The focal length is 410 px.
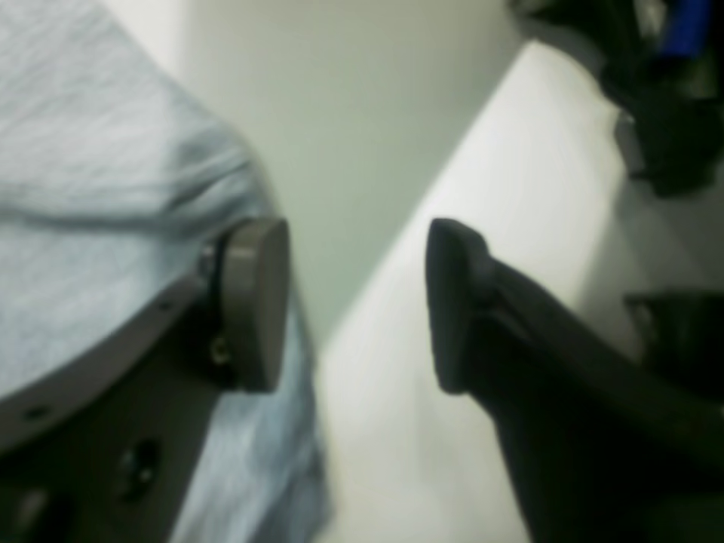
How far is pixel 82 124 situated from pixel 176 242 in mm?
66

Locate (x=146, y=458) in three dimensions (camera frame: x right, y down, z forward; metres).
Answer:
(-0.036, 0.032, 0.068)

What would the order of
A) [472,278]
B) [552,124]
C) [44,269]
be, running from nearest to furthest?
[472,278] < [44,269] < [552,124]

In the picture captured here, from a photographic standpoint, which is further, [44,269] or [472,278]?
[44,269]

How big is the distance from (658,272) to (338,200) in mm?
192

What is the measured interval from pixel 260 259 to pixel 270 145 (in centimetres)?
12.5

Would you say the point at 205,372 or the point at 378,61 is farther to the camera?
the point at 378,61

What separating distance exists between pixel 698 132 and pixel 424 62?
16.3cm

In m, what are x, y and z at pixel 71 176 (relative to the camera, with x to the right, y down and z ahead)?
(-0.123, -0.041, 0.172)

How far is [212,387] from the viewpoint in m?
0.091

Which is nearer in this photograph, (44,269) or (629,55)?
(44,269)

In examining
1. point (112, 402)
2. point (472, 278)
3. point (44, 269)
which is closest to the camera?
point (112, 402)

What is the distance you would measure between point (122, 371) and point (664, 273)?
28.1 cm

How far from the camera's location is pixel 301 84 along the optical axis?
0.677ft

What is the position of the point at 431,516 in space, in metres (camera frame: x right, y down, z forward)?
(0.031, 0.111, 0.188)

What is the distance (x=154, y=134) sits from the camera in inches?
7.24

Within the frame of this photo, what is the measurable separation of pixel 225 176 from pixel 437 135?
0.112 meters

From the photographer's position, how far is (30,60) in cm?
17.5

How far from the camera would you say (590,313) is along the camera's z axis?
0.227 meters

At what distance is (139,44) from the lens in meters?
0.189

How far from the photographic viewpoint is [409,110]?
0.220m

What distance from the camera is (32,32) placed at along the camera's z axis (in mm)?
177

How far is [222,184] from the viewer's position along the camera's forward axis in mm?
188
